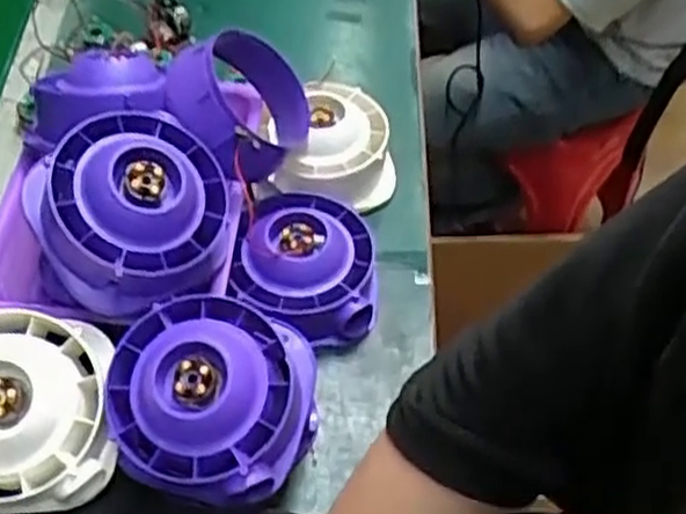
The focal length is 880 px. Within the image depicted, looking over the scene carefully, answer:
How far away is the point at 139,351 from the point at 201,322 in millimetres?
48

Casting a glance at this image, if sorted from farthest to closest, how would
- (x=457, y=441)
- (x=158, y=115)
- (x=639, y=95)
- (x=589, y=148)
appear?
1. (x=589, y=148)
2. (x=639, y=95)
3. (x=158, y=115)
4. (x=457, y=441)

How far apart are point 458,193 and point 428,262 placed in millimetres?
646

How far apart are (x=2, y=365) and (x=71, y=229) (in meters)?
0.102

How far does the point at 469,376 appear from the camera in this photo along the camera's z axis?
15.22 inches

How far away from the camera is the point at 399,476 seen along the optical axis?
42.2 centimetres

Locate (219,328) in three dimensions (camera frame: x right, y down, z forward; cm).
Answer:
(-8.3, 4.8, 58.6)

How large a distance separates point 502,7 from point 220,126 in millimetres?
571

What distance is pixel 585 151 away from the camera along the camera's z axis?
138.3 cm

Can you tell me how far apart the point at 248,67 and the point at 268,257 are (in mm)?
177

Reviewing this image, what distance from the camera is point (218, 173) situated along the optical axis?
2.148ft

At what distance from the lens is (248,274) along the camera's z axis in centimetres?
70.2

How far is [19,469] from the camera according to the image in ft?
1.839

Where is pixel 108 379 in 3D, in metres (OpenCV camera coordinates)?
(-0.161, 0.084, 0.595)

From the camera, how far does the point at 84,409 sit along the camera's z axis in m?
0.577

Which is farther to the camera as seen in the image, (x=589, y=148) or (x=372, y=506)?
(x=589, y=148)

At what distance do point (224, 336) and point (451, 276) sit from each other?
844 millimetres

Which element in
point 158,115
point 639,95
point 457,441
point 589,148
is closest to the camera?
point 457,441

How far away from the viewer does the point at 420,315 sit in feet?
2.450

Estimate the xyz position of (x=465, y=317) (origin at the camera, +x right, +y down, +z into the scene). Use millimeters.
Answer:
(199, 100, 1439)

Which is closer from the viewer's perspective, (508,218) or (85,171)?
(85,171)

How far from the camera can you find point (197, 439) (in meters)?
0.563

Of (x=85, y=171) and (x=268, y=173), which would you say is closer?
(x=85, y=171)
